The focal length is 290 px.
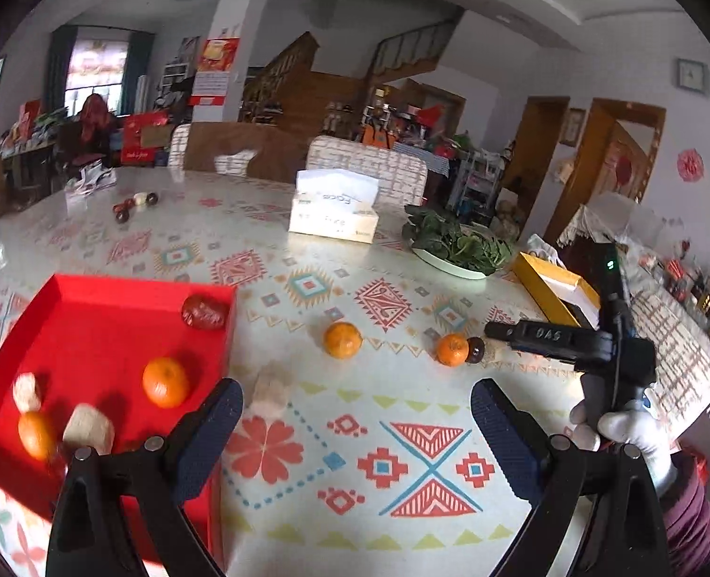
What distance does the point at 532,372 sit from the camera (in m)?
0.303

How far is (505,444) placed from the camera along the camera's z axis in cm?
7.6

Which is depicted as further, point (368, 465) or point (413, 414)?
point (413, 414)

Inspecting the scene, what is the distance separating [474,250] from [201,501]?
47.5cm

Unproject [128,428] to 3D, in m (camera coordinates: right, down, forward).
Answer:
(-0.164, 0.098, 0.143)

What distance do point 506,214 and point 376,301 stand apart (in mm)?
3636

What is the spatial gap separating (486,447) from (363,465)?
113 mm

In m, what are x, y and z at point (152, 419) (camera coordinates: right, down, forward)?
(-0.148, 0.094, 0.157)

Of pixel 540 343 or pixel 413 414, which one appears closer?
pixel 540 343

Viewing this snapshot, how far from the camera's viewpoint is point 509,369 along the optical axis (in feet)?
0.984

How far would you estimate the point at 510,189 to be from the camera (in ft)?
11.179

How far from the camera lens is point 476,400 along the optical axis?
10.4 cm

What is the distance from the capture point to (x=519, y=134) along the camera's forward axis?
10.216ft

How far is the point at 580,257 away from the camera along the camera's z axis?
1404 millimetres

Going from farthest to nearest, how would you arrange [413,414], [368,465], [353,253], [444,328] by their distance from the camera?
[353,253]
[444,328]
[413,414]
[368,465]

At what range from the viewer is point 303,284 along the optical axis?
1.145 ft

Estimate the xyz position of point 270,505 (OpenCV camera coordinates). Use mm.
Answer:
(-54, 135, 139)

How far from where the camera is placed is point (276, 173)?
889 millimetres

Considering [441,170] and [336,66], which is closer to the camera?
[441,170]

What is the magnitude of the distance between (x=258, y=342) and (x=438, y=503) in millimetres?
205

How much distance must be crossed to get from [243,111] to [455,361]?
3476 mm

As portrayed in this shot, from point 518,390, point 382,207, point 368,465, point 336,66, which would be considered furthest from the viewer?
point 336,66

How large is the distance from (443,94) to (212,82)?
3.636 m
